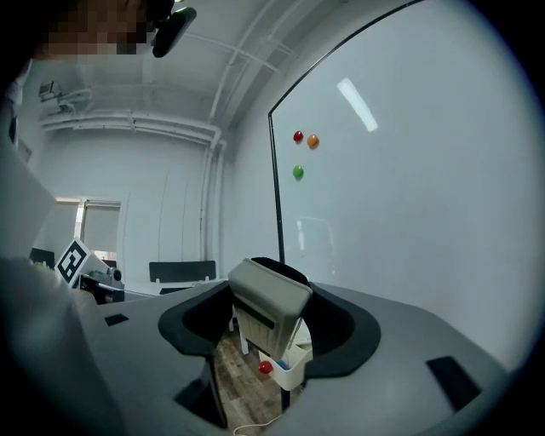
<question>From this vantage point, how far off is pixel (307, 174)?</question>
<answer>28.1 cm</answer>
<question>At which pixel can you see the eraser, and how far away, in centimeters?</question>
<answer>(271, 309), 6.2 cm</answer>
